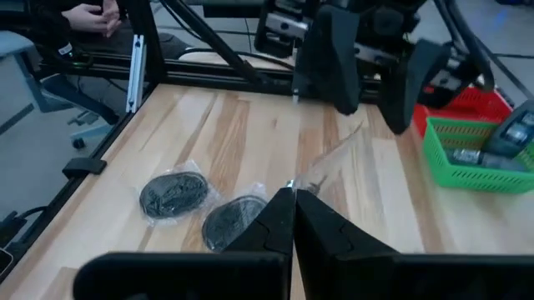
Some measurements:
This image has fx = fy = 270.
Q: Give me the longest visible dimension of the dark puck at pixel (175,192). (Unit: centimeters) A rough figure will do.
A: close to 10 centimeters
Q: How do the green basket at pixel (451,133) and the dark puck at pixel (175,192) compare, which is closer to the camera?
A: The dark puck, I think.
